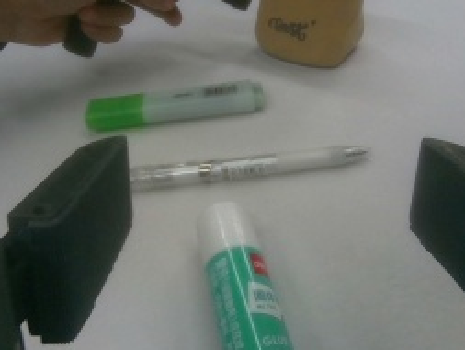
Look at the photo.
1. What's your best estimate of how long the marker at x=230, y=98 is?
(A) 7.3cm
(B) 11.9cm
B
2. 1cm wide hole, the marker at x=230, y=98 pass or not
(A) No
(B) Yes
A
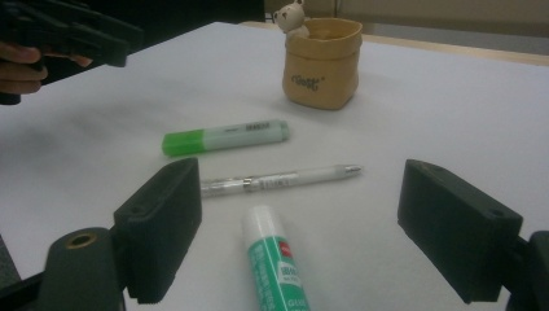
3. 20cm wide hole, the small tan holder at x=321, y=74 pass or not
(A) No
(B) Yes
B
